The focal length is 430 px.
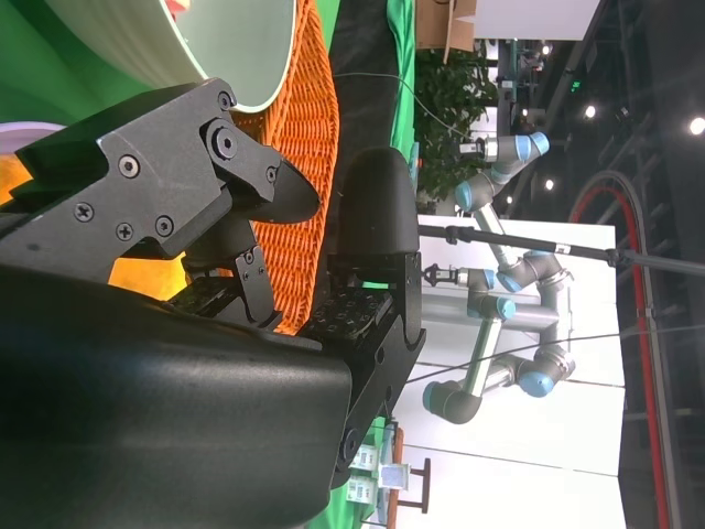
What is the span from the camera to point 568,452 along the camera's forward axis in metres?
1.89

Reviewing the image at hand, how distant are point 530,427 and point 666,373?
299.5cm

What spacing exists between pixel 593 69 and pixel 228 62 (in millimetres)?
6486

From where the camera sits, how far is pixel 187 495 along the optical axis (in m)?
0.07

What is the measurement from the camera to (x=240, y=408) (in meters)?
0.08

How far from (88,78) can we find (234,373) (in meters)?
0.23

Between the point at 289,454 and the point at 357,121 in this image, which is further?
the point at 357,121

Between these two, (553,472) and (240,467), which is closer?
(240,467)

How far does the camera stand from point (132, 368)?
66mm

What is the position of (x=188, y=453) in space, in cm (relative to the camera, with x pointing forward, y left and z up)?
(7.1, 2.8, -3.2)

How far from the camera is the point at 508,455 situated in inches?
76.28

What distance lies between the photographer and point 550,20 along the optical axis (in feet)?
8.72

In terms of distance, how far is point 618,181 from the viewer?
4.91 metres

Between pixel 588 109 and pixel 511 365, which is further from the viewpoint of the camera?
pixel 588 109

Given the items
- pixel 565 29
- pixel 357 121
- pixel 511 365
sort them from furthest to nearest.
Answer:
1. pixel 565 29
2. pixel 511 365
3. pixel 357 121

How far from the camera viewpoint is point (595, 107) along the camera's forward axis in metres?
5.38

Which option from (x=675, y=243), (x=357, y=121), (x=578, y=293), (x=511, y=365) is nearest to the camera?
(x=357, y=121)

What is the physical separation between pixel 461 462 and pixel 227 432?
7.044ft

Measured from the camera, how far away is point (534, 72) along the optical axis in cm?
571.3

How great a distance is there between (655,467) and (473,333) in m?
3.29

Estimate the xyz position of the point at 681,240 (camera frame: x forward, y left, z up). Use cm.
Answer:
(385.8, -295.9, 20.7)

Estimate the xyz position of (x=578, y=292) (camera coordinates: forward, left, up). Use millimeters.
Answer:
(2044, -1065, -140)

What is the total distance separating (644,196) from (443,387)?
4.11m
